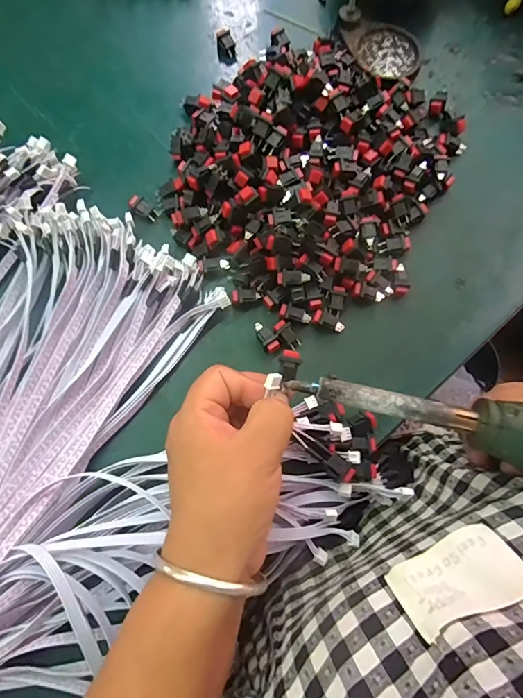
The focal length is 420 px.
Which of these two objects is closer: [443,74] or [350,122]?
[350,122]

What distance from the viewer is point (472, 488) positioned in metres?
0.256

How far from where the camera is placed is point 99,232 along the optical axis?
325 mm

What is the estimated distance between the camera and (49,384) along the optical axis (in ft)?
0.997

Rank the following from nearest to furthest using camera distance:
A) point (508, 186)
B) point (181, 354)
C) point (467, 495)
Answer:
1. point (467, 495)
2. point (181, 354)
3. point (508, 186)

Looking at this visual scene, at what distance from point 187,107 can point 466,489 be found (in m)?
0.382

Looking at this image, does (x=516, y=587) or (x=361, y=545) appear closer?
(x=516, y=587)

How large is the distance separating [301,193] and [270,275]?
70 millimetres

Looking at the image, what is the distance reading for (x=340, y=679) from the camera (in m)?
0.177

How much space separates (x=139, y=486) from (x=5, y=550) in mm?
86

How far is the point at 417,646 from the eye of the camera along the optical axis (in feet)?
0.580

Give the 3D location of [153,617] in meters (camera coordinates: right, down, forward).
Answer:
(-0.049, 0.122, 0.191)

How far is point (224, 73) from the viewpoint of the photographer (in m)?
0.390

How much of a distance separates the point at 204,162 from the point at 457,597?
0.338 m

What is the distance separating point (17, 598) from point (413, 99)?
49.3 cm

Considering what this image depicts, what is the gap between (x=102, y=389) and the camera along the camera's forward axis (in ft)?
1.035

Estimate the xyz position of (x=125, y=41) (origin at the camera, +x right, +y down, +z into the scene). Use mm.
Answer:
(-132, -297, 405)

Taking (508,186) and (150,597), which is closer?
(150,597)

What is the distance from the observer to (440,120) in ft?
1.286

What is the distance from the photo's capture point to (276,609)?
267mm

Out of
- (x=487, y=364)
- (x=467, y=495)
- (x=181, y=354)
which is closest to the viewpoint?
(x=467, y=495)

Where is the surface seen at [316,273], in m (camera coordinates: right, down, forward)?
(0.044, -0.059, 0.331)

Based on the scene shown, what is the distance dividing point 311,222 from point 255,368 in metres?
0.125
